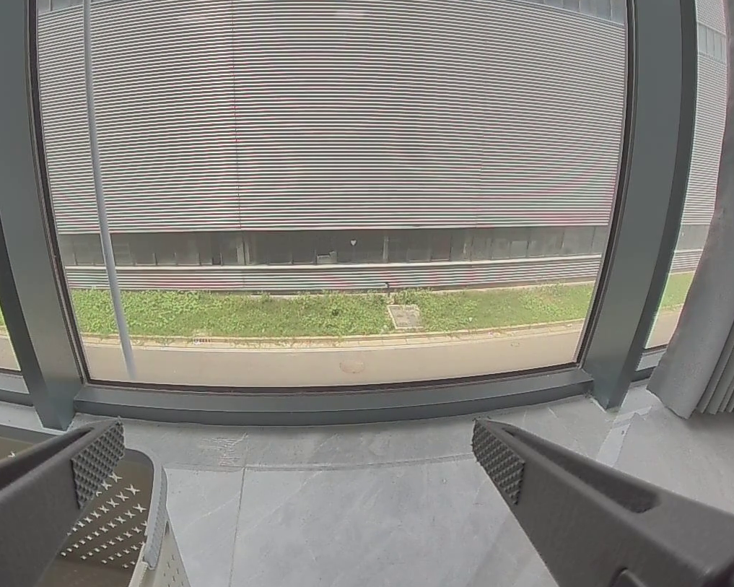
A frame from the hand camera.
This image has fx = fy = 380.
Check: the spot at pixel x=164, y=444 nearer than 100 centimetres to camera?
Yes.
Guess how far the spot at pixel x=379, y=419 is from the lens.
That's 94.6 centimetres.
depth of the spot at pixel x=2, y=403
Somewhere near 73.2 centimetres.
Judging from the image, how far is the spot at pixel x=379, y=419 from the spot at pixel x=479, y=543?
My estimate is 37.8 centimetres.
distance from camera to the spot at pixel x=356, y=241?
It's roughly 82.3 centimetres from the lens.
